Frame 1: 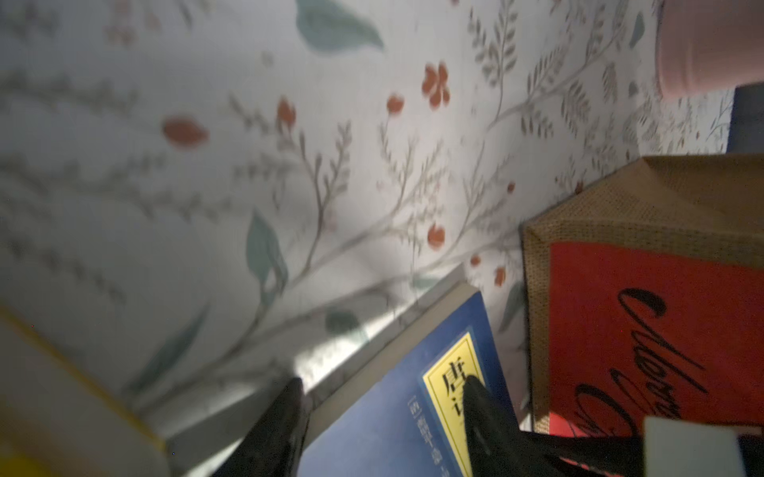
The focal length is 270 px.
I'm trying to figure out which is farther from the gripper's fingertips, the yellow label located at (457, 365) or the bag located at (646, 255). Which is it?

the bag

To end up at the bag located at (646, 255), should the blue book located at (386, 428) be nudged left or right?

right

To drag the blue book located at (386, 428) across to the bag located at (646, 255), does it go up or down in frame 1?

up

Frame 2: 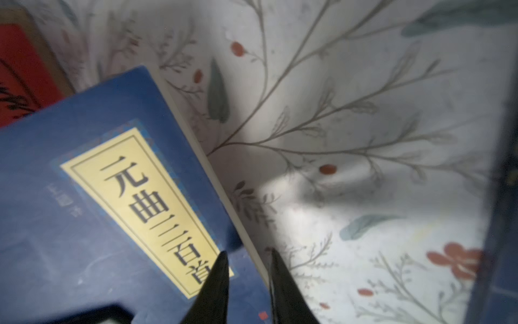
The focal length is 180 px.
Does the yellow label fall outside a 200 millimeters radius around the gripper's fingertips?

no

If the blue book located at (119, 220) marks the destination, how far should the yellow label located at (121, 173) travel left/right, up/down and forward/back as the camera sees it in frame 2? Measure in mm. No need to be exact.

5 millimeters left, then 20 millimeters down, then 6 millimeters forward

